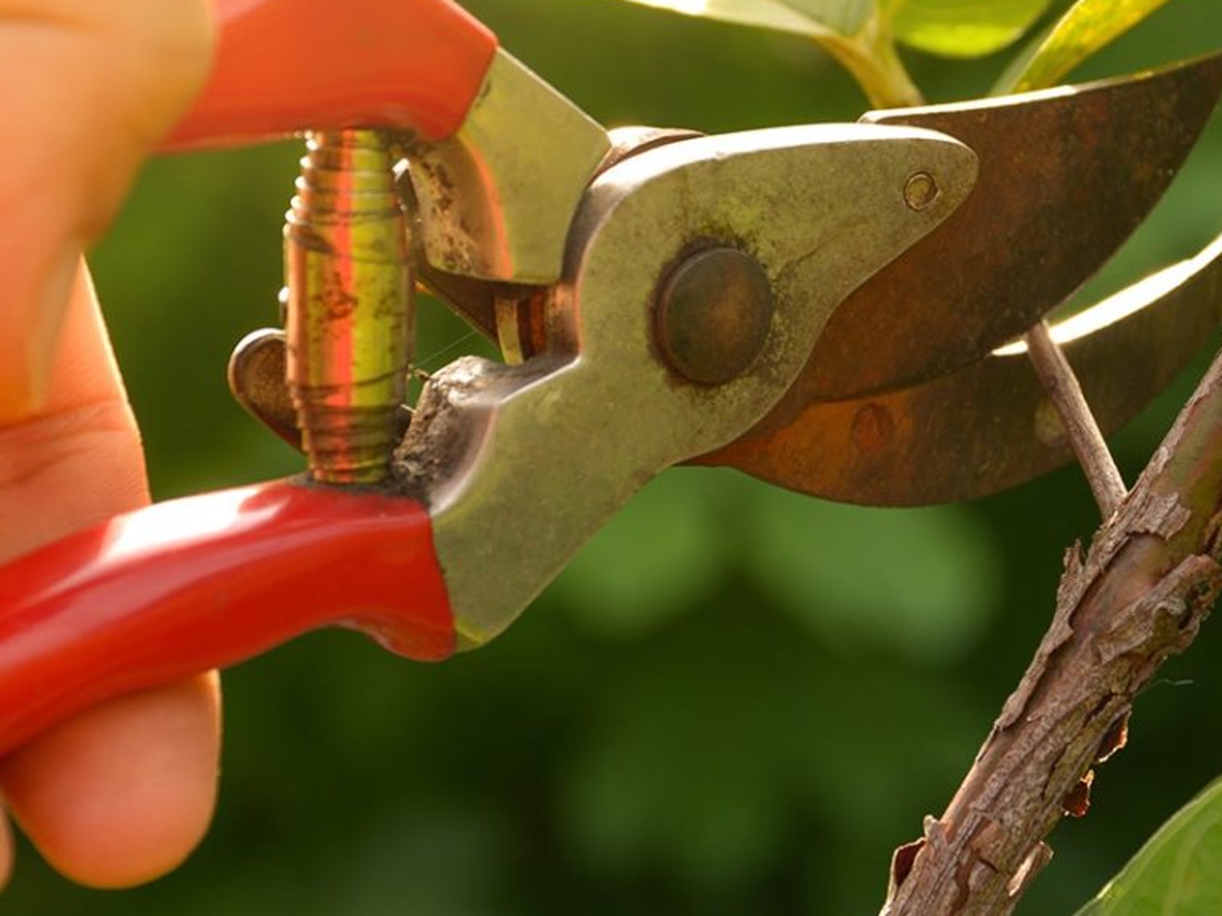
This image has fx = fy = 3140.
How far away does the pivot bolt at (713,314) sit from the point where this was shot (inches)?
about 12.0 inches
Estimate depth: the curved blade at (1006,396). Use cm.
about 33.9 centimeters
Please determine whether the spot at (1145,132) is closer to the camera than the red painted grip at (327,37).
no
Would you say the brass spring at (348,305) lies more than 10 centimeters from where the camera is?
yes
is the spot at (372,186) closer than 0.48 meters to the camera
yes
